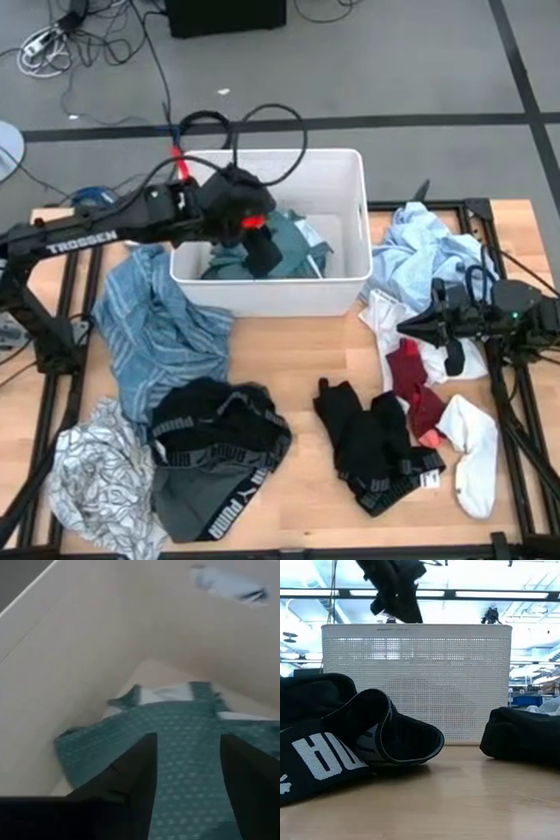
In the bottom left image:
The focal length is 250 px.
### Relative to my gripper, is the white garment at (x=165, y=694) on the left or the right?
Left

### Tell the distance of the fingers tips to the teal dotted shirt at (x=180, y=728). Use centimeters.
14.8 cm

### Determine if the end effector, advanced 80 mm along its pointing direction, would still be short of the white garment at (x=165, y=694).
Yes

